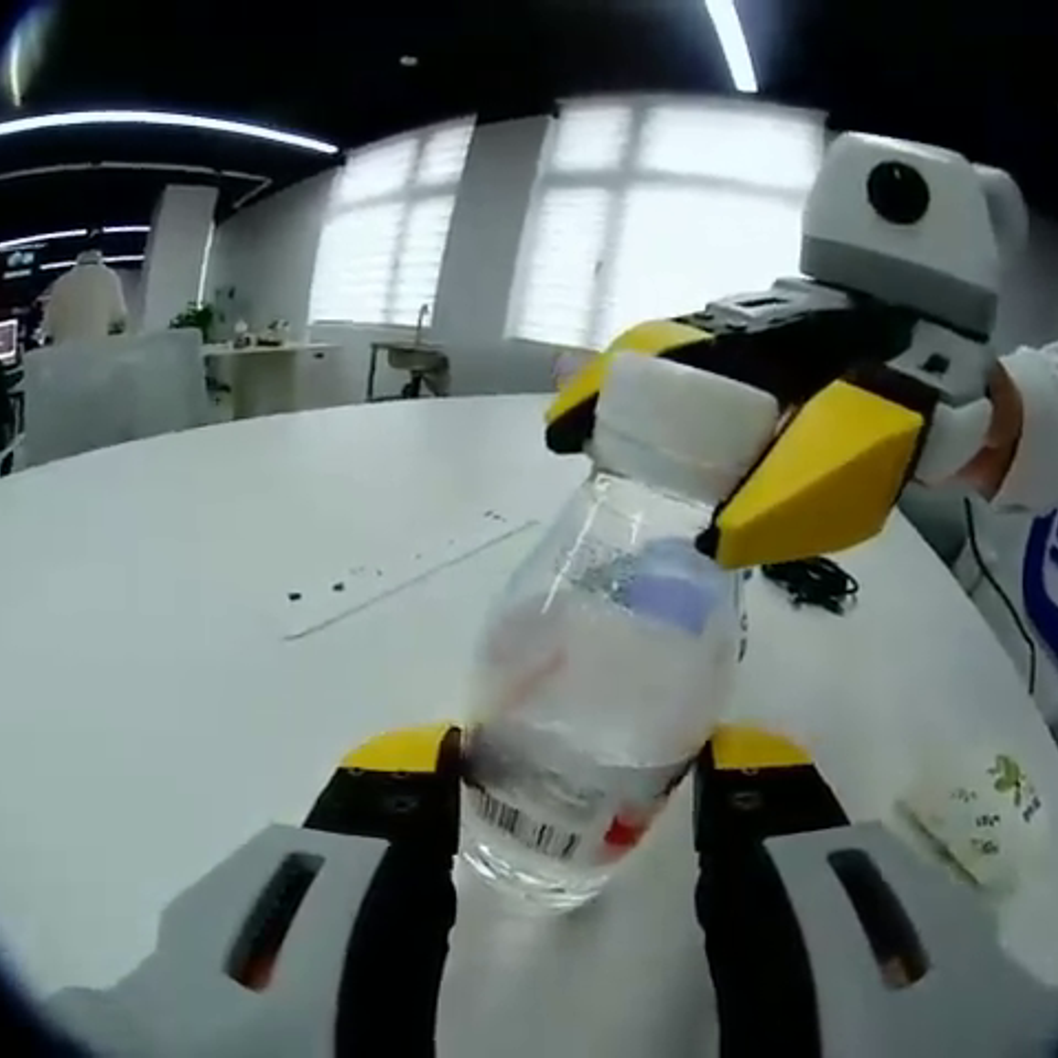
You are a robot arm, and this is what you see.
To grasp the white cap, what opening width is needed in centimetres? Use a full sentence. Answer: The white cap measures 2.8 cm across.
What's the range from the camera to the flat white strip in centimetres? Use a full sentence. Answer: As far as I can tell, the flat white strip is 32.4 cm from the camera.
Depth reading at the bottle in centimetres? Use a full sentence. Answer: Seen from the camera, the bottle lies at a depth of 7.5 cm.
